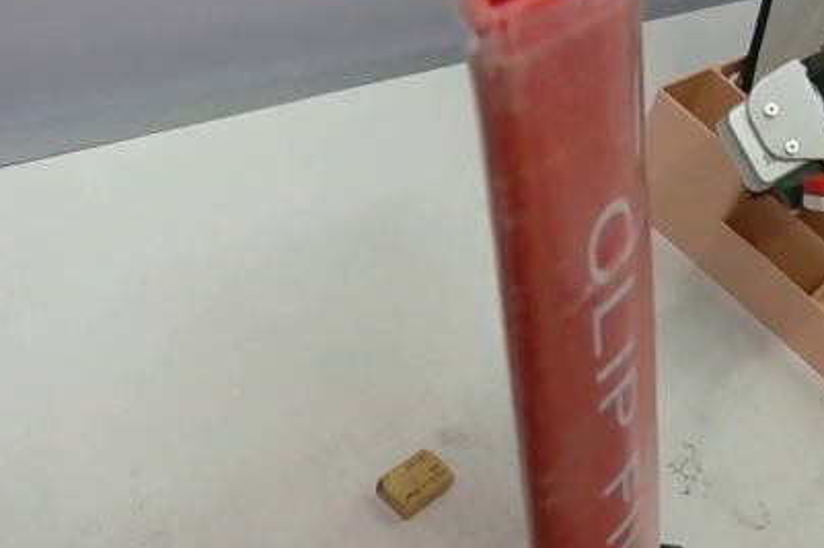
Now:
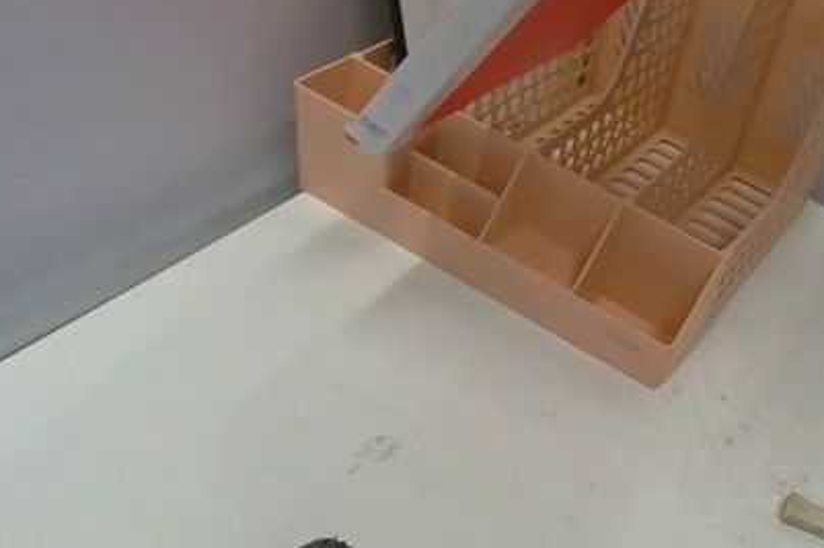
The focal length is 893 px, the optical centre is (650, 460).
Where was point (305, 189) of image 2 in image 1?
hidden
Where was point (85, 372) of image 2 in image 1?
[282, 152]
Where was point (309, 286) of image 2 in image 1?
hidden
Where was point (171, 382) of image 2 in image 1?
[358, 184]
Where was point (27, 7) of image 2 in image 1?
out of view
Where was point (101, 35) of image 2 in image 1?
out of view
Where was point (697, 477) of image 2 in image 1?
out of view
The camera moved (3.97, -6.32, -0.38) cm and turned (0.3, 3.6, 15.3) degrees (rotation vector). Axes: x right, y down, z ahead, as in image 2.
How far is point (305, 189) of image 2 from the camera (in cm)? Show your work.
In image 1: hidden, so can't triangulate
Estimated depth ≈ 68.5 cm
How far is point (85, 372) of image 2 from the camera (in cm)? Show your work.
In image 1: (282, 152)
Lens distortion: small
Without the rotation = (282, 152) rotated by (-0.3, -3.6, -15.3) degrees = (145, 266)
Parallax in y = 266 − 372 = -106 px
Pixels from centre = 266 − 460 = -194 px
Depth = (focal length × move down − pixels from centre × move ahead) / parallax = (893 × (-6.32) − (-194) × (-0.38)) / (-106) = (-5643.76 − 73.72) / (-106) = -5717.48 / (-106) = 53.9 cm
